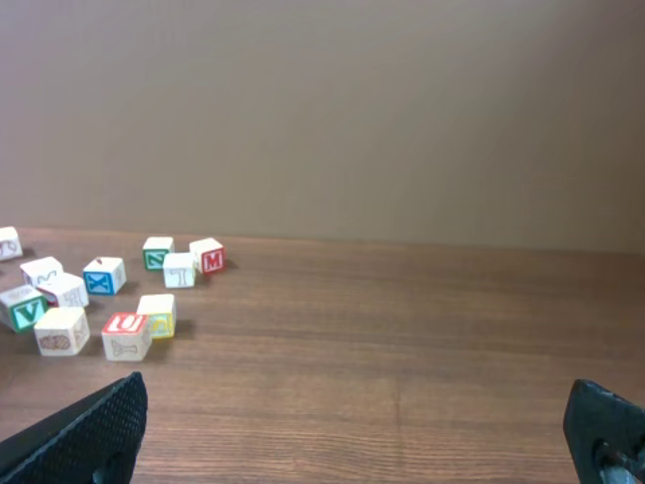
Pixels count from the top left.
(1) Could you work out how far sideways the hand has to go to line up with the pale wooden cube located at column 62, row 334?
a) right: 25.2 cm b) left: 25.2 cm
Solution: b)
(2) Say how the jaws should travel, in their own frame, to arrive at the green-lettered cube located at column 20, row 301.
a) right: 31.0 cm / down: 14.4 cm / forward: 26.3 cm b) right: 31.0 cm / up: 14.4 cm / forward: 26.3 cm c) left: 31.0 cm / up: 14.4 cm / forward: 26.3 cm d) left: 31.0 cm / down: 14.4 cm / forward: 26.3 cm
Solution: d)
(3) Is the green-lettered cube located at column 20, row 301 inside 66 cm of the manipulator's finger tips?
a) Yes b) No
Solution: a)
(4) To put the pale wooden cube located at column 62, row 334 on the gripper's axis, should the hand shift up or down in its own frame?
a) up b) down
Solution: b)
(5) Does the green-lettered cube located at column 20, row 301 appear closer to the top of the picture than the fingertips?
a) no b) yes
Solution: b)
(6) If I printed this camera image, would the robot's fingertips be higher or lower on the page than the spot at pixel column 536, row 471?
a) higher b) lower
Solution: a)
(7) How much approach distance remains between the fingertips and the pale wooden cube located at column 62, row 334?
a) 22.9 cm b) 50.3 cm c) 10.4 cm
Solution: a)
